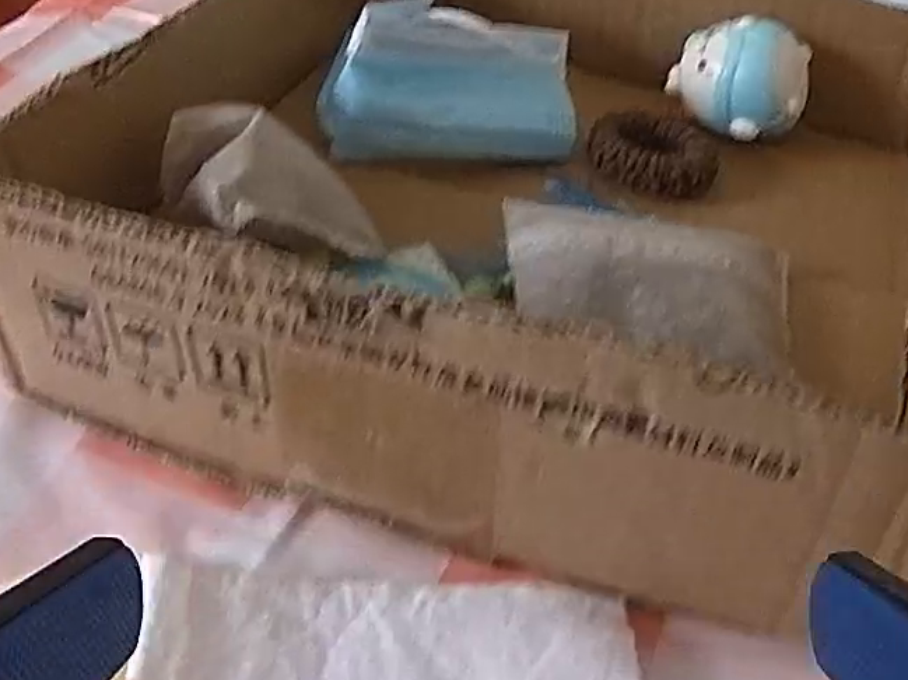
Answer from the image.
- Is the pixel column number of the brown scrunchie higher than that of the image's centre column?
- yes
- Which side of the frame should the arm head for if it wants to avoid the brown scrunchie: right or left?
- left
